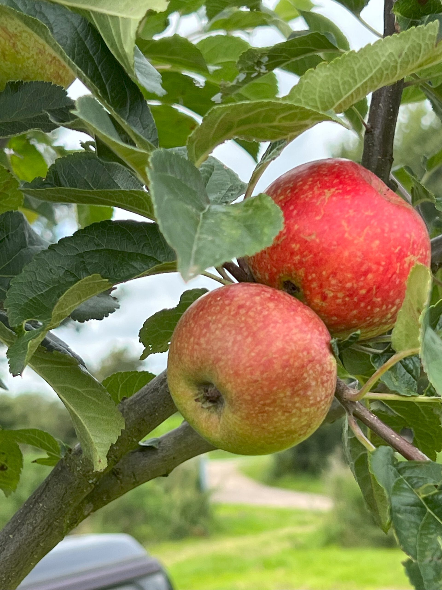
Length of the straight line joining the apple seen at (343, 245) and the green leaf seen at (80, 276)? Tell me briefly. It's about 108 mm.
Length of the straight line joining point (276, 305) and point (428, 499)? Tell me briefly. It's about 96 mm.
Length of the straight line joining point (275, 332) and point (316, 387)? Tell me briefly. It's about 27 mm.
